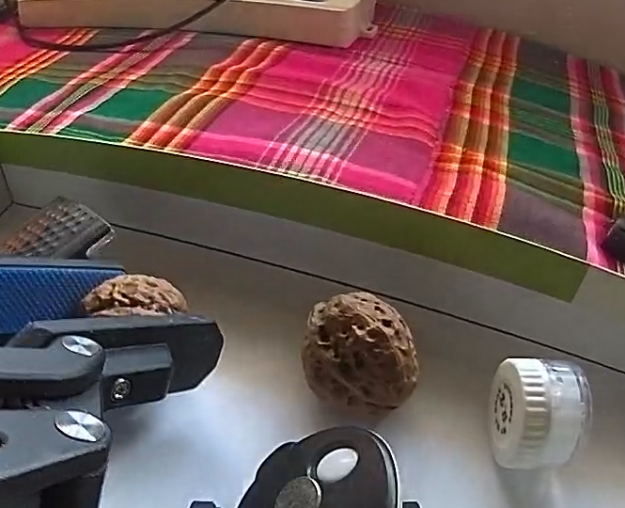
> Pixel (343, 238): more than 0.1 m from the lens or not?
yes
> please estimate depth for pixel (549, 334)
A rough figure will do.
0.16 m
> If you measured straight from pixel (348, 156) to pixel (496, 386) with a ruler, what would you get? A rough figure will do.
0.13 m
